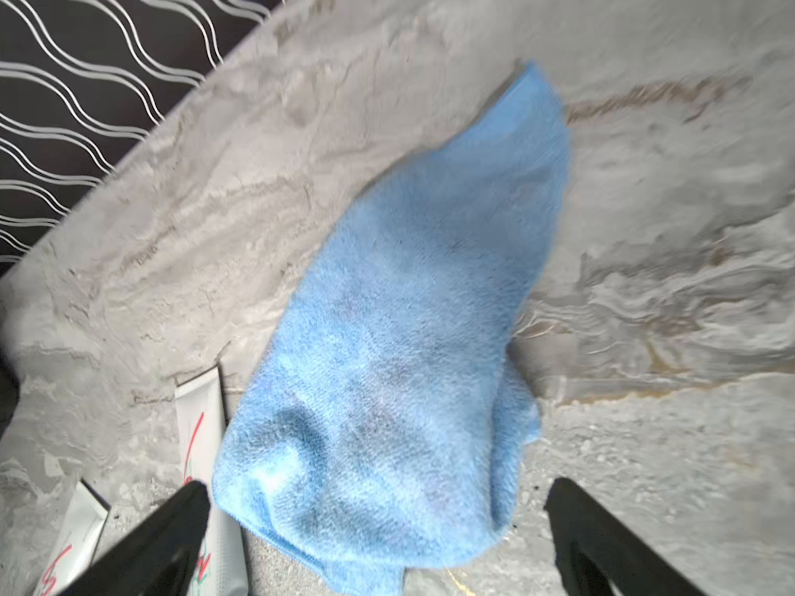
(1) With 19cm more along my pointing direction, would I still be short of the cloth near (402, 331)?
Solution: no
